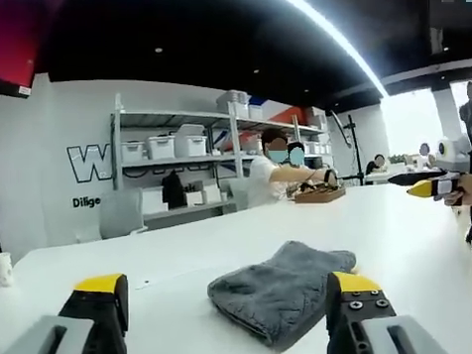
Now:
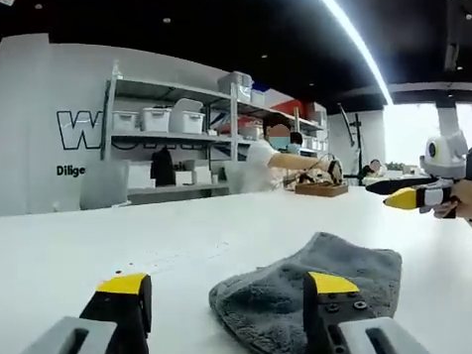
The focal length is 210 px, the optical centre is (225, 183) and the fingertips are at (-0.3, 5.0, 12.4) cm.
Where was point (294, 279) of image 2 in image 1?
[258, 274]
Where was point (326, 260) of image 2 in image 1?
[288, 261]
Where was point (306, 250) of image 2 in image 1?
[277, 254]
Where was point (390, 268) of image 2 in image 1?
[333, 265]
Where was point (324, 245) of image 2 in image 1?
[290, 250]
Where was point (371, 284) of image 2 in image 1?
[314, 277]
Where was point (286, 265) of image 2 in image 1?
[255, 265]
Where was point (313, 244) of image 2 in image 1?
[283, 250]
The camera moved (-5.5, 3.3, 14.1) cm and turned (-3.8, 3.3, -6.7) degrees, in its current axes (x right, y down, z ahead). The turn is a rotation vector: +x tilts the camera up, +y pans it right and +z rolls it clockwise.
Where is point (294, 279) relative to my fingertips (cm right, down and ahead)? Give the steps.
In image 1: (258, 274)
Lens distortion: too large to triangulate
Depth ≈ 19.8 cm
Right of the camera ≈ 7.3 cm
Down from the camera ≈ 10.1 cm
Offset = (right, down, depth) − fingertips = (7.3, 10.1, 19.8) − (-0.3, 5.0, 12.4) = (7.6, 5.1, 7.4) cm
Would the fingertips close on that exact spot? no
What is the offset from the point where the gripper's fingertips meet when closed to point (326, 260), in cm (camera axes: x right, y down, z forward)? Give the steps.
In image 1: (288, 261)
Lens distortion: too large to triangulate
Depth ≈ 25.0 cm
Right of the camera ≈ 13.9 cm
Down from the camera ≈ 10.5 cm
Offset = (right, down, depth) − fingertips = (13.9, 10.5, 25.0) − (-0.3, 5.0, 12.4) = (14.2, 5.5, 12.6) cm
Would the fingertips close on that exact spot? no
